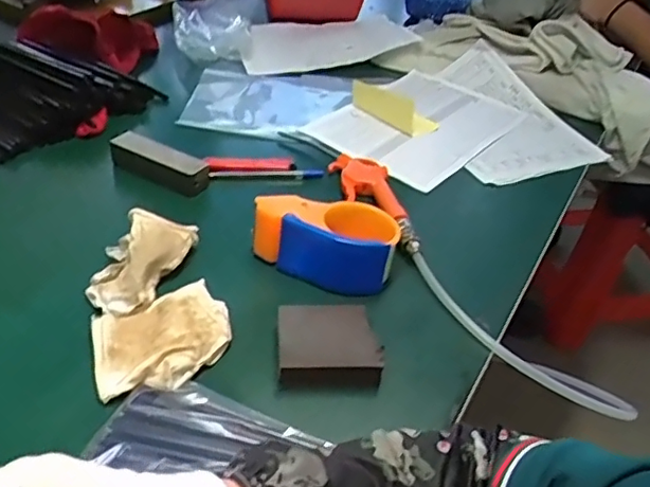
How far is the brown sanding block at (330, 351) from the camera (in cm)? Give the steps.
Endpoints: (277, 347), (384, 348)
Actual span: about 8.8 cm
Span in the image = sqrt((384 - 277)^2 + (348 - 347)^2) = 107 px
Focal length: about 610 px
Distance = focal length * actual span / span in the image = 610 * 8.8 / 107 = 50.2 cm
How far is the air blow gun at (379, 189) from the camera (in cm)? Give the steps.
Endpoints: (328, 164), (420, 242)
Actual span: about 13.4 cm
Span in the image = sqrt((420 - 328)^2 + (242 - 164)^2) = 121 px
Distance = focal length * actual span / span in the image = 610 * 13.4 / 121 = 67.6 cm
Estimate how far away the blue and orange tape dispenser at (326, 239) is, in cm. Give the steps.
Endpoints: (253, 238), (394, 253)
Actual span: about 13.5 cm
Span in the image = sqrt((394 - 253)^2 + (253 - 238)^2) = 142 px
Distance = focal length * actual span / span in the image = 610 * 13.5 / 142 = 58.0 cm
